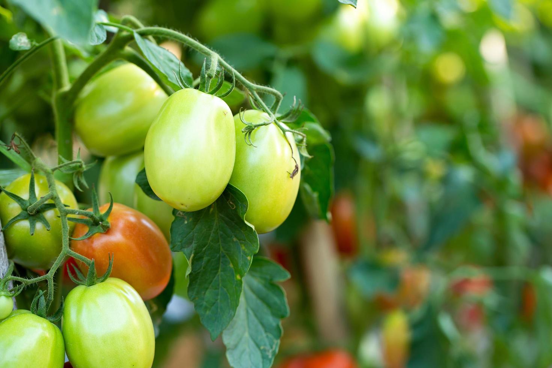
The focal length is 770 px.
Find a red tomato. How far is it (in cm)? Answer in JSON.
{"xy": [128, 250], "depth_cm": 42.0}
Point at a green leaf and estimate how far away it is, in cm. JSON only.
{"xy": [216, 255], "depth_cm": 42.4}
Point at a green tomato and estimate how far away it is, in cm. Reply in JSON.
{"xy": [190, 150], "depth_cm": 37.7}
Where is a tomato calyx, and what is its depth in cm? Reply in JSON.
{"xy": [95, 218], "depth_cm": 40.9}
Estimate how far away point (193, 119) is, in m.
0.38
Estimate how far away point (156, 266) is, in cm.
43.1
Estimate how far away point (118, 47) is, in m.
0.43
